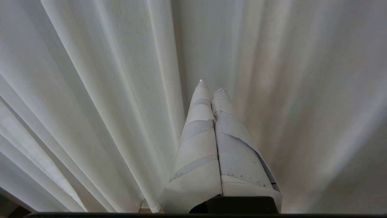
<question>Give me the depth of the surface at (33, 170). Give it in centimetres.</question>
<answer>Depth: 62.7 cm.</answer>
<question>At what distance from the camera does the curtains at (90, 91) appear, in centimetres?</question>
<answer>Close to 52.0 cm.</answer>
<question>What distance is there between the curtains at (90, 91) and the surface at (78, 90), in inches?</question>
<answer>Straight line: 1.4 in.</answer>
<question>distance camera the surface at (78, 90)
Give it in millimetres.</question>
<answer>It's 525 mm away.</answer>
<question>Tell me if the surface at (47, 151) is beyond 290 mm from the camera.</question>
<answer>Yes.</answer>
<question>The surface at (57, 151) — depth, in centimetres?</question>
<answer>Roughly 58.4 cm from the viewpoint.</answer>
